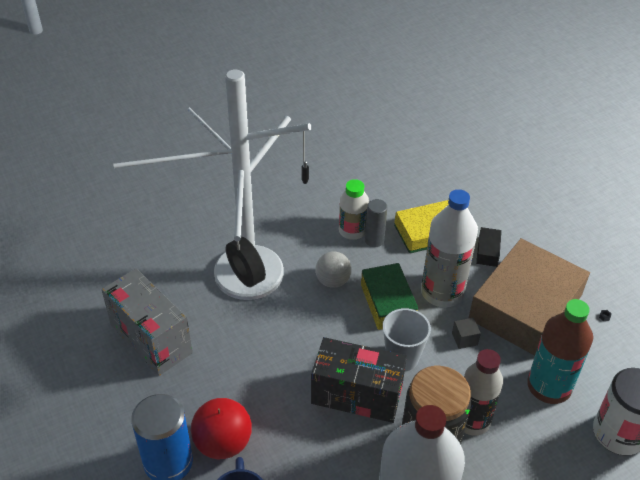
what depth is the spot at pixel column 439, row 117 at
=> About 5.5 feet
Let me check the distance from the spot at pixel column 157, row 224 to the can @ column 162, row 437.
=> About 1.6 feet
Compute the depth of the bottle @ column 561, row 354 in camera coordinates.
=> About 3.8 feet
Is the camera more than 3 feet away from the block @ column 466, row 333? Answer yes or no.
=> Yes
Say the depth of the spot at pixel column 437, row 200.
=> About 5.0 feet
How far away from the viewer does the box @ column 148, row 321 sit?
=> About 4.0 feet
